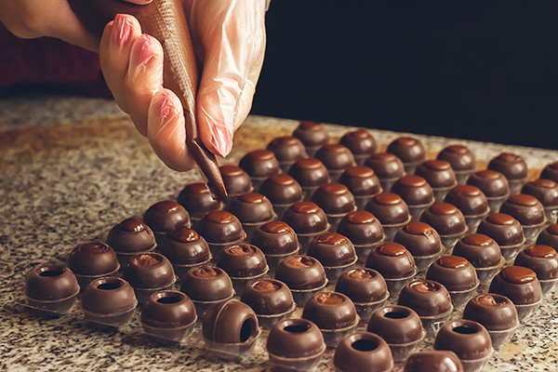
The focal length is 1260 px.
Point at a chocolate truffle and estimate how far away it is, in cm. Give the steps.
Location: (230, 327)
Edges: (205, 344), (254, 312)
Apparent size = √((254 − 205)² + (344 − 312)²) = 59 px
True size ≈ 2.6 cm
Distance from the camera = focal length × true size / apparent size = 1260 × 2.6 / 59 = 55.5 cm
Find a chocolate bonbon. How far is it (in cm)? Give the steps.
Location: (51, 288)
Edges: (25, 286), (78, 290)
Apparent size = √((78 − 25)² + (290 − 286)²) = 53 px
True size ≈ 2.6 cm
Distance from the camera = focal length × true size / apparent size = 1260 × 2.6 / 53 = 61.8 cm
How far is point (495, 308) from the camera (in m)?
0.59
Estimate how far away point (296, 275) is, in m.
0.61
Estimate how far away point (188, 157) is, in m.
0.64
